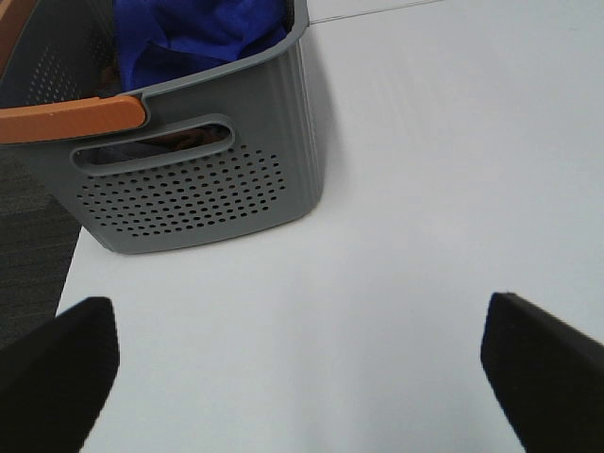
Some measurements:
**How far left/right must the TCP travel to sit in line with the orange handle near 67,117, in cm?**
Left 15.0 centimeters

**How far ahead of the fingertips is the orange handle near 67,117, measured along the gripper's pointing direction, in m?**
0.209 meters

